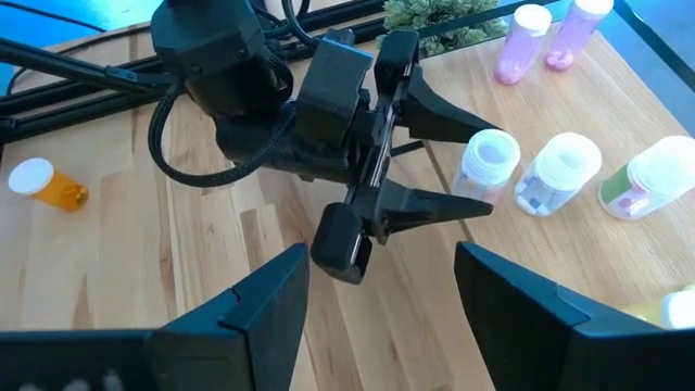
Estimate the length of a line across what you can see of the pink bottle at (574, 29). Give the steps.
Physical size ≈ 2.5 cm
Edge pixels: (563, 22), (588, 39)
Apparent size = √((588 − 563)² + (39 − 22)²) = 30 px
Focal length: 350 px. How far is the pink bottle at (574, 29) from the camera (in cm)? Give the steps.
Distance = focal length × physical size / apparent size = 350 × 2.5 / 30 = 29.2 cm
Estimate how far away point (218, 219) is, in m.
0.43
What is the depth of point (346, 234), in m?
0.20
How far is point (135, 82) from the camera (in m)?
0.48
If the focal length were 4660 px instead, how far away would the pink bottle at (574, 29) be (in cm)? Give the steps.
Distance = focal length × physical size / apparent size = 4660 × 2.5 / 30 = 388.3 cm
